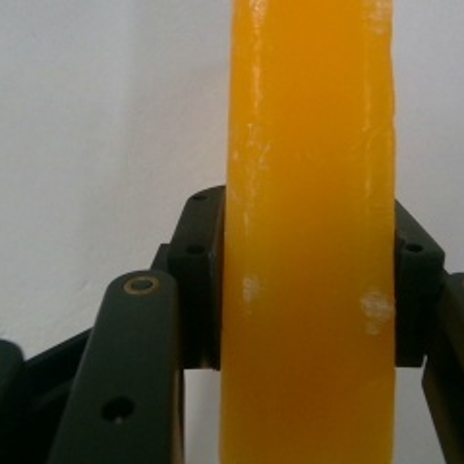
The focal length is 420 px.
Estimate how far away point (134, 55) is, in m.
0.133
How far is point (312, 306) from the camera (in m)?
0.081
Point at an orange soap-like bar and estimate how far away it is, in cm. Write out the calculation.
Pixel: (308, 352)
Edges: (225, 232), (393, 232)
Span in the image = 393 - 225 = 168 px
Actual span ≈ 3.4 cm
Depth = focal length * actual span / span in the image = 420 * 3.4 / 168 = 8.5 cm
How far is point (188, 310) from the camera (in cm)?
8.3
